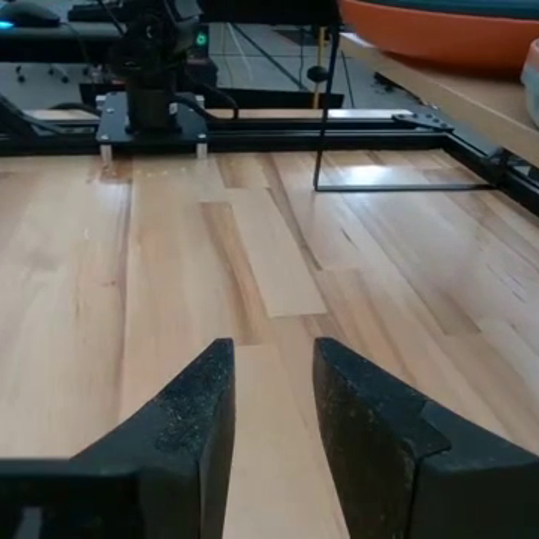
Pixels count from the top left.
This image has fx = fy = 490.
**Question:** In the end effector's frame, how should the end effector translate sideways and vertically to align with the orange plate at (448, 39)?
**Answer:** 10.6cm right / 8.2cm up

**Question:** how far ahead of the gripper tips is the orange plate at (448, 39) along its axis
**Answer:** About 19.7cm

